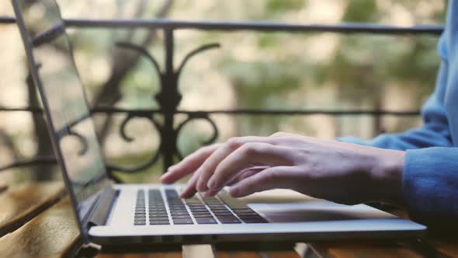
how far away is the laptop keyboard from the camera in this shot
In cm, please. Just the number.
45.9

